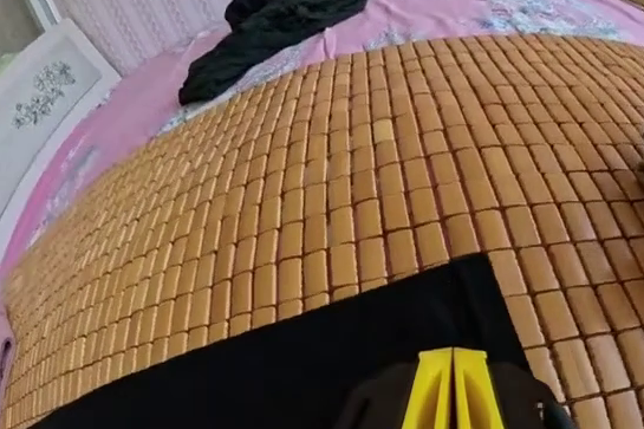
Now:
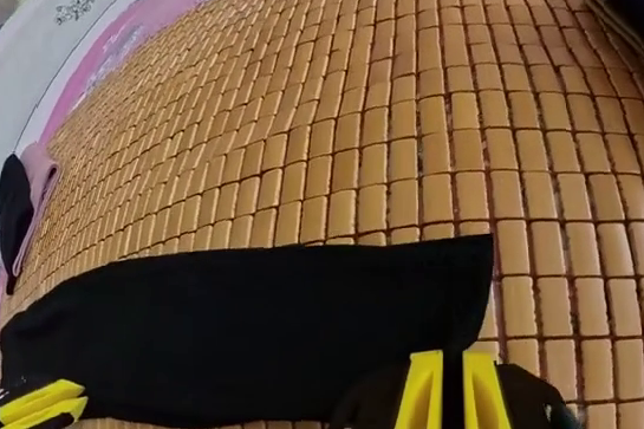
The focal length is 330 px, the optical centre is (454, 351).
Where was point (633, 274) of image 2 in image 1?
out of view
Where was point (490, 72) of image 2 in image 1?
[576, 354]
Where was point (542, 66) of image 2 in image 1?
[632, 328]
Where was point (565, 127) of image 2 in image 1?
out of view
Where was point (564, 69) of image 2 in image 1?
out of view
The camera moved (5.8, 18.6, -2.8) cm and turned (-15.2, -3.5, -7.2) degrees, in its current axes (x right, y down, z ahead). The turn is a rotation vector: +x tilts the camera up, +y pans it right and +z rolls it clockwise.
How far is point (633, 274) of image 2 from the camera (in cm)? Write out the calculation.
Match in image 1: out of view, so can't triangulate
Depth by eye ≈ 19.1 cm
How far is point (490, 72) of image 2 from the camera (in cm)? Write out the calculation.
Match in image 1: (576, 354)
Lens distortion: too large to triangulate
Depth by eye ≈ 21.0 cm
